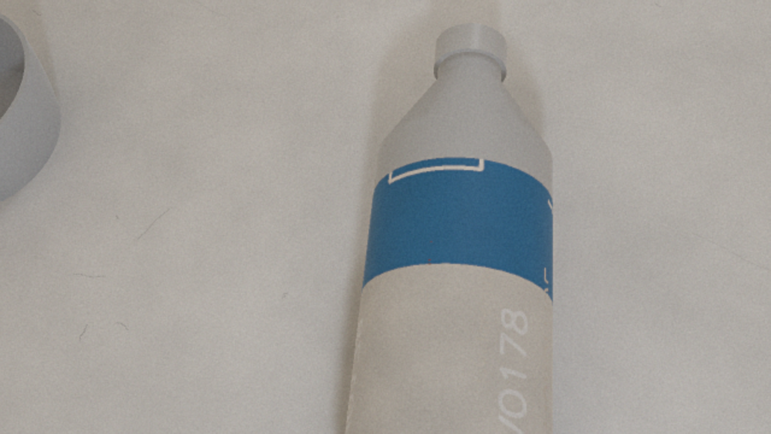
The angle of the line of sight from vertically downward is 30°.
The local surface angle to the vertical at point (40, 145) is 10°.
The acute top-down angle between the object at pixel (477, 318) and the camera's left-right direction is 85°.
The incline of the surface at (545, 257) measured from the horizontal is 68°.
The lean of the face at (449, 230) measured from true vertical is 89°.
